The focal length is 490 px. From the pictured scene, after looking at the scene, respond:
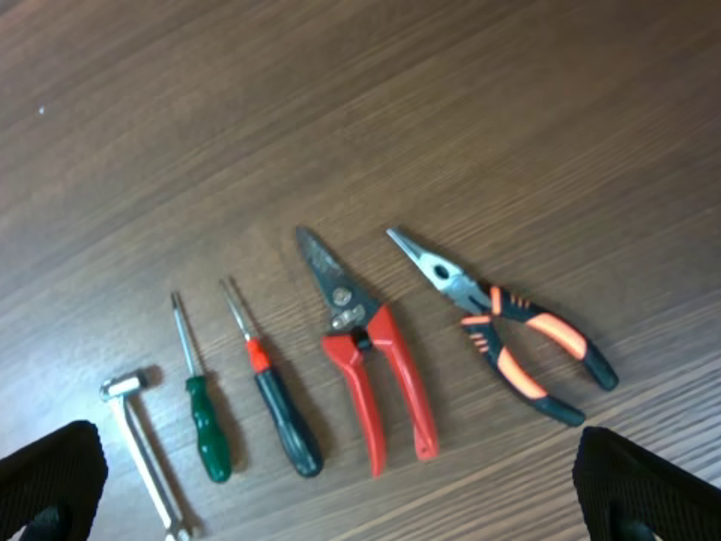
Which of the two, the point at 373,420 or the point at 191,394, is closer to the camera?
the point at 373,420

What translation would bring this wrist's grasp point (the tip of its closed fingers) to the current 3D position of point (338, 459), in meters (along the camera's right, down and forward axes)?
(-0.011, 0.092, 0.232)

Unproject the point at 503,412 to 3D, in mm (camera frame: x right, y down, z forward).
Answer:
(91, 90, 313)

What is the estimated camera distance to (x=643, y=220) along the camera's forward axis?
1.019 ft

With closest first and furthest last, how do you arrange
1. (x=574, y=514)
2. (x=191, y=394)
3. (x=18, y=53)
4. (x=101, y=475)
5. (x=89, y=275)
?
(x=101, y=475) → (x=574, y=514) → (x=191, y=394) → (x=89, y=275) → (x=18, y=53)

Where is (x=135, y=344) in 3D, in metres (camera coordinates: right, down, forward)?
(-0.169, 0.056, 0.359)

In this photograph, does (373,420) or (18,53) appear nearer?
(373,420)

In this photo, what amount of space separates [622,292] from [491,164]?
0.12 metres

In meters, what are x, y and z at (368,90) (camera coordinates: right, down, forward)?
(0.006, -0.128, 0.348)

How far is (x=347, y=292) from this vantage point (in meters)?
0.32

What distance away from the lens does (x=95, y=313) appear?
36.7 centimetres

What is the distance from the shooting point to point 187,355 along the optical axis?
349 millimetres

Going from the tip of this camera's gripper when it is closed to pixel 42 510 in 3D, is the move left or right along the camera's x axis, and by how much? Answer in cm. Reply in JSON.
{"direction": "left", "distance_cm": 4.6}

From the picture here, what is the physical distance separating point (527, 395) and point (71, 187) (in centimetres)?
37.3

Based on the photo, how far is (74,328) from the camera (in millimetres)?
368

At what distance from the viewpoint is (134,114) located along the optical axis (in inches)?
14.87

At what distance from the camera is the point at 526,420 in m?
0.31

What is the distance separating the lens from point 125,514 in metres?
0.35

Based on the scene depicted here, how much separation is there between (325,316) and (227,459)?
0.385 feet

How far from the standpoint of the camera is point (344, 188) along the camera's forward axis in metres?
0.34

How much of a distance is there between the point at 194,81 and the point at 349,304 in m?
0.21

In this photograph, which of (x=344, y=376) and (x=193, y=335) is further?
(x=193, y=335)

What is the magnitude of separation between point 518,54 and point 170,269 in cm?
29.1

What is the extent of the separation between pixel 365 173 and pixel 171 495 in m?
0.27

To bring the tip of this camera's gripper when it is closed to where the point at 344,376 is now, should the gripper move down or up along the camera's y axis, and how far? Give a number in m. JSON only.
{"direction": "down", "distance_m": 0.035}

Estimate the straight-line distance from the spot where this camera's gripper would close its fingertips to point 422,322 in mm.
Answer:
236

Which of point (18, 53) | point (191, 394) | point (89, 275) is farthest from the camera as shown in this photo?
point (18, 53)
